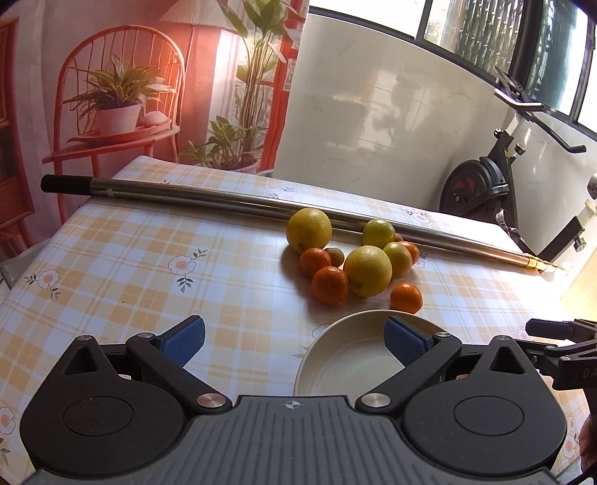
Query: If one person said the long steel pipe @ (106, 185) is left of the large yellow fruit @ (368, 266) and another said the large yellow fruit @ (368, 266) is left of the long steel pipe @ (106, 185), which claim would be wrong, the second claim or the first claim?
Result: the second claim
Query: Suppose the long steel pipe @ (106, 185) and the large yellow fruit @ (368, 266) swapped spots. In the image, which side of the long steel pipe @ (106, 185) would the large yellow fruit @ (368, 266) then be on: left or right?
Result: left
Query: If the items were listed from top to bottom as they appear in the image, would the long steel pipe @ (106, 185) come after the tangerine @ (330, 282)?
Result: no
